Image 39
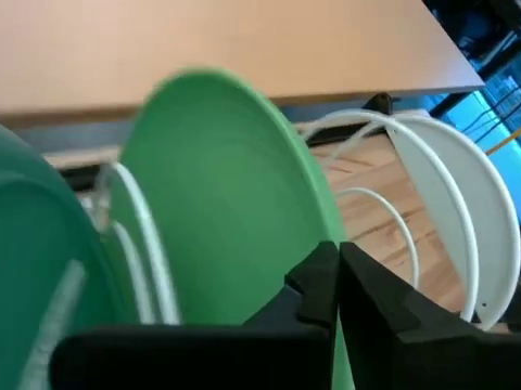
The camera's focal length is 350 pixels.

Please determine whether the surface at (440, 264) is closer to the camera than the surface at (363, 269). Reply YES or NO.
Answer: NO
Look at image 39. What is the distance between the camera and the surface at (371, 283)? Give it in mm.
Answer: 73
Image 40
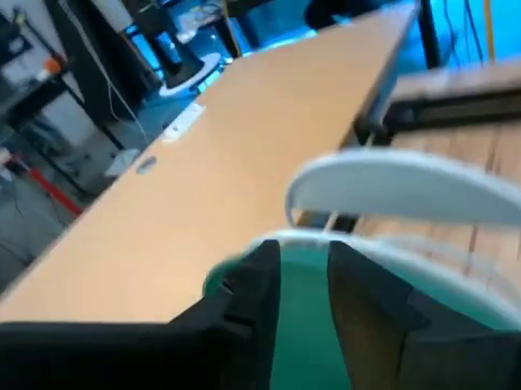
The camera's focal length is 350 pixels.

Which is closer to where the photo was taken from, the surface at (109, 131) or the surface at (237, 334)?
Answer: surface at (237, 334)
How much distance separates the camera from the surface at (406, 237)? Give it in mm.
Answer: 410
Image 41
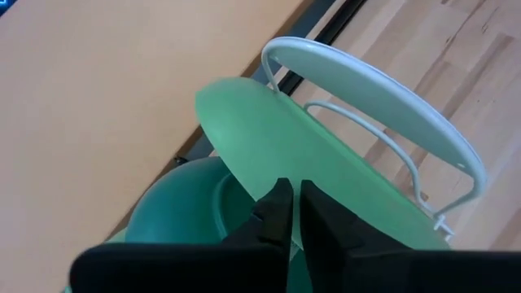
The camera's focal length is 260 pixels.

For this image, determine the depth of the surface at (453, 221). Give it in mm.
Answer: 297
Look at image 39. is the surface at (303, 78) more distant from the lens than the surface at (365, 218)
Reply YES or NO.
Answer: YES
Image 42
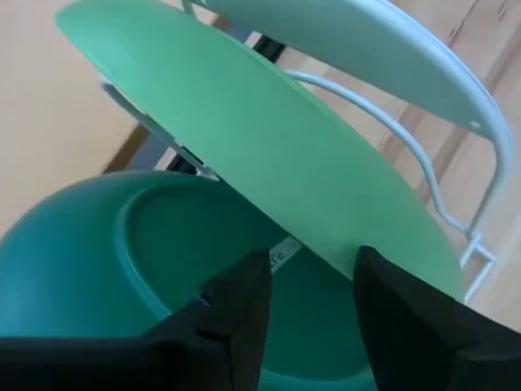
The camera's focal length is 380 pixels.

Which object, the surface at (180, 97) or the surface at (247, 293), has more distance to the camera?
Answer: surface at (180, 97)
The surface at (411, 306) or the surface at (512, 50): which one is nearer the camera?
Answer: surface at (411, 306)
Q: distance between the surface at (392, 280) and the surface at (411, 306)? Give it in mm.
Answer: 12
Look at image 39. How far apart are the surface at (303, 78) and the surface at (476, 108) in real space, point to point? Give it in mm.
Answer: 2383
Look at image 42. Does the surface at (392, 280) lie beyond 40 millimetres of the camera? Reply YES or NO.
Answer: YES
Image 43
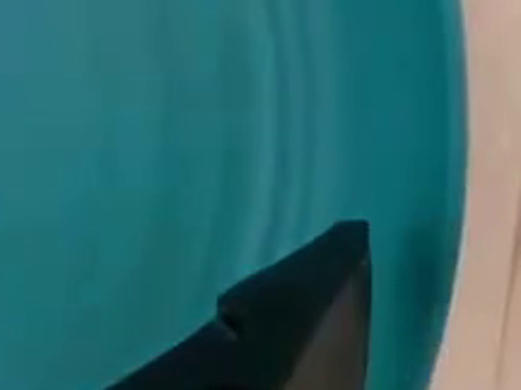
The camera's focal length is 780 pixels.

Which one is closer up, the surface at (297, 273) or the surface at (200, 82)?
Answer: surface at (297, 273)
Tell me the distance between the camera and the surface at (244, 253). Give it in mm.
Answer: 150
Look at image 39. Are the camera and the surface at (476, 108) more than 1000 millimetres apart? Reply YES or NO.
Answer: YES
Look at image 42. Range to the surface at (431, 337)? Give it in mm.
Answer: 60
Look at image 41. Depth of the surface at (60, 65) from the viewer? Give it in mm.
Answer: 549
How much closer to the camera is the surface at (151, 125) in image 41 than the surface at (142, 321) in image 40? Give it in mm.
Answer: 105
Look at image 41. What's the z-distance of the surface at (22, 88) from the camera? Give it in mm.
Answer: 558
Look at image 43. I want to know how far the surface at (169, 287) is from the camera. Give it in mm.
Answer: 150
